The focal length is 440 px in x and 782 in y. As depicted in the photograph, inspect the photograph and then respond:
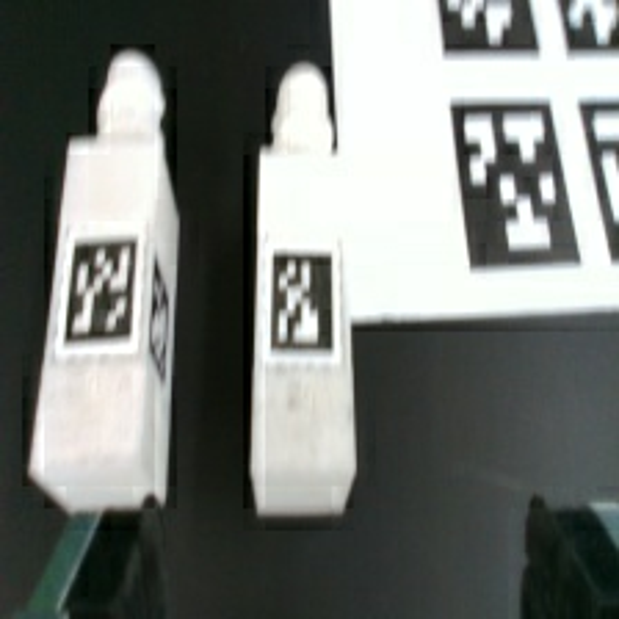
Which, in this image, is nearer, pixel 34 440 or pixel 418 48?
pixel 34 440

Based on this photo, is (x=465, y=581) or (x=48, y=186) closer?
(x=465, y=581)

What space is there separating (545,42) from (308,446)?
6.73 inches

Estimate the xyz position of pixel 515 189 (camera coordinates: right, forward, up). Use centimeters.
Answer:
(8.8, 19.1, 2.8)

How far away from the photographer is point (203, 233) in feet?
0.584

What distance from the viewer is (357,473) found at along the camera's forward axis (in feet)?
0.515

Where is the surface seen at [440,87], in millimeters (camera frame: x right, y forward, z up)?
(59, 203, 57)

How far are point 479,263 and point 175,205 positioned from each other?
4.98 inches

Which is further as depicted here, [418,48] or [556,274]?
[418,48]

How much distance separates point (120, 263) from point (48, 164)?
69 mm

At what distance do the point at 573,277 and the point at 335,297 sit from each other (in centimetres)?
10.9

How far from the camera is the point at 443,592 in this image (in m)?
0.148

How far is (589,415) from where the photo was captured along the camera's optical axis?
0.167 m

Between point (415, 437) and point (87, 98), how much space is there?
0.161m

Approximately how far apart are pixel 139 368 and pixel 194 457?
32 millimetres

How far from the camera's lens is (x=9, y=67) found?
19.4 cm

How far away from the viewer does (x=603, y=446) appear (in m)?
0.164

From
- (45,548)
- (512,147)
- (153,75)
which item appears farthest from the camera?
(512,147)

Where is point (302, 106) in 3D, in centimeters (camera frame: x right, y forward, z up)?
(-0.4, 16.6, 4.2)

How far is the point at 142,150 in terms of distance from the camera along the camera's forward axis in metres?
0.151

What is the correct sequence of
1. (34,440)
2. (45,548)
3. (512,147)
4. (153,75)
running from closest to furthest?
(34,440) → (45,548) → (153,75) → (512,147)

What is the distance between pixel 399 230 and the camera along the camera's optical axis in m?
0.183

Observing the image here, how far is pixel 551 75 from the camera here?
0.681 ft
